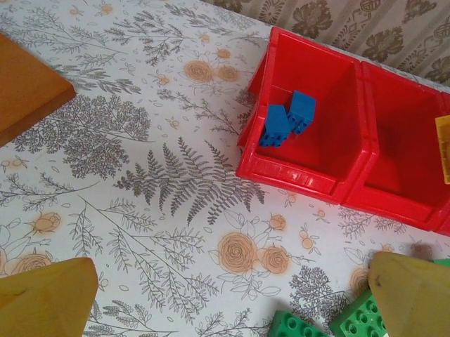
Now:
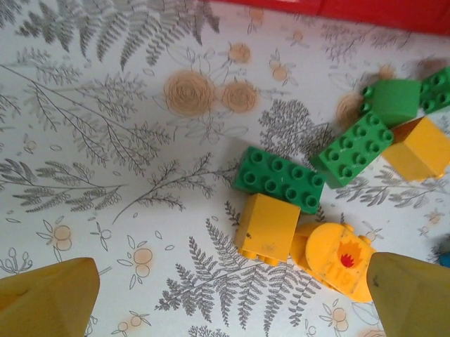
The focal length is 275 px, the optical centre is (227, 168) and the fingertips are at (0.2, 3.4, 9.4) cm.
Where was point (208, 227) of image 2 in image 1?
out of view
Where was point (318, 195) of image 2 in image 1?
out of view
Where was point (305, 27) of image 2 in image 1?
[326, 207]
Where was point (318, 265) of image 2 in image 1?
out of view
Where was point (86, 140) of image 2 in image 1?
[150, 283]
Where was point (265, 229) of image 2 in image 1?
out of view
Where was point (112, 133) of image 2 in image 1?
[172, 280]
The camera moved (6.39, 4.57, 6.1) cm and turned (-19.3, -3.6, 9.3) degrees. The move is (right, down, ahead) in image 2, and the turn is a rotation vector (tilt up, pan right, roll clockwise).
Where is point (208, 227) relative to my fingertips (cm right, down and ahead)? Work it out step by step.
In image 1: out of view, so can't triangulate
Estimated depth ≈ 20.6 cm
Right of the camera = (x - centre x) × depth / focal length = (208 - 227) × 20.6 / 275 = -1.4 cm
Down from the camera = (y - centre y) × depth / focal length = (227 - 168) × 20.6 / 275 = 4.4 cm
Offset = (right, down, depth) - fingertips = (-1.4, 4.4, 20.6) - (0.2, 3.4, 9.4) = (-1.6, 1.0, 11.2) cm
If I closed now, would that point be between the fingertips? no
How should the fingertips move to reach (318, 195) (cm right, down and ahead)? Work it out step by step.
In image 1: out of view, so can't triangulate
Estimated depth ≈ 20.3 cm
Right of the camera = (x - centre x) × depth / focal length = (318 - 227) × 20.3 / 275 = 6.7 cm
Down from the camera = (y - centre y) × depth / focal length = (195 - 168) × 20.3 / 275 = 2.0 cm
Offset = (right, down, depth) - fingertips = (6.7, 2.0, 20.3) - (0.2, 3.4, 9.4) = (6.5, -1.4, 10.9) cm
If I closed now, would that point be between the fingertips? no
